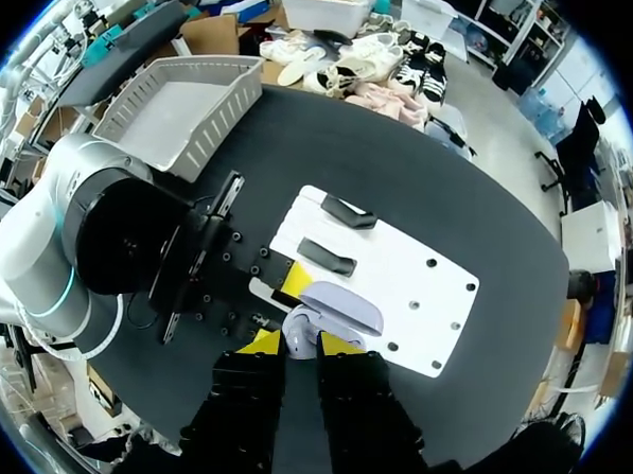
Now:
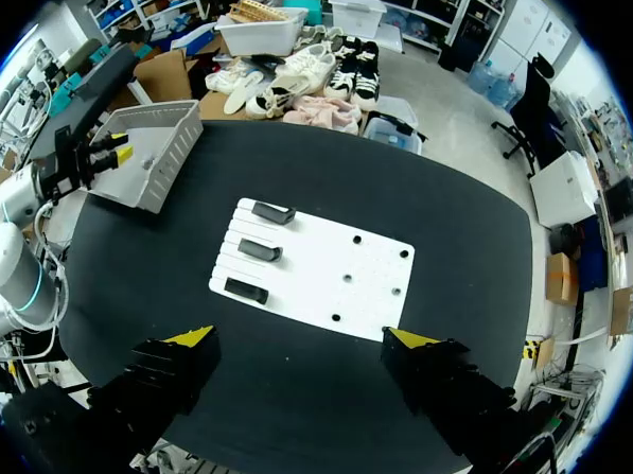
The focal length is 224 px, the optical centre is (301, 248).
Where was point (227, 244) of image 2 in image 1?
[282, 240]
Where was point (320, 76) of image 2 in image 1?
[387, 67]
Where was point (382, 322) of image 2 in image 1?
[433, 356]
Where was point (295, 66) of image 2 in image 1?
[361, 50]
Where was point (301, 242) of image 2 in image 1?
[374, 255]
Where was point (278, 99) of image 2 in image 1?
[341, 80]
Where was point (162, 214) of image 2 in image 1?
[198, 185]
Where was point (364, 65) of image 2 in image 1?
[431, 65]
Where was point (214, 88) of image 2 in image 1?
[269, 56]
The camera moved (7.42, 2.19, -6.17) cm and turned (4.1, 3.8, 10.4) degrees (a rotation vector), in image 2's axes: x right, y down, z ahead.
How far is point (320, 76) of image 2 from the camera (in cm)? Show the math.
Same point in image 1: (387, 67)
Lens distortion: too large to triangulate
Depth by eye ~ 69.2 cm
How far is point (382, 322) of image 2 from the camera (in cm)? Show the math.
Same point in image 1: (433, 356)
Lens distortion: too large to triangulate
Depth by eye ~ 30.9 cm
